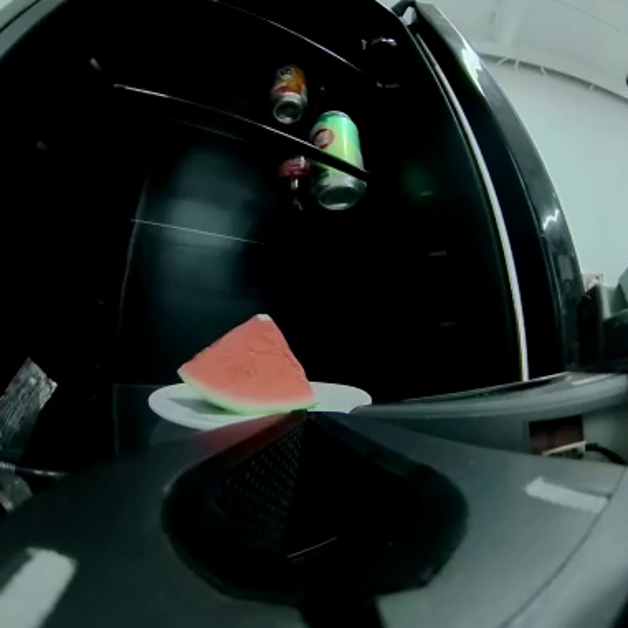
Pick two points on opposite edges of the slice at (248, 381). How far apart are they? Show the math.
Real size: about 5.8 cm
Edge pixels: (213, 402), (291, 356)
Apparent size = sqrt((291 - 213)^2 + (402 - 356)^2) = 91 px
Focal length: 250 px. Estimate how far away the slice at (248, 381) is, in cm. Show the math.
Distance from the camera = focal length * real size / apparent size = 250 * 5.8 / 91 = 15.9 cm
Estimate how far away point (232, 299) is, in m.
0.35
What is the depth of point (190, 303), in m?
0.32
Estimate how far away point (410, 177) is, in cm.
26.4
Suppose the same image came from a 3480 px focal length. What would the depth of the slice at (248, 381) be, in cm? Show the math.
Distance from the camera = focal length * real size / apparent size = 3480 * 5.8 / 91 = 221.8 cm
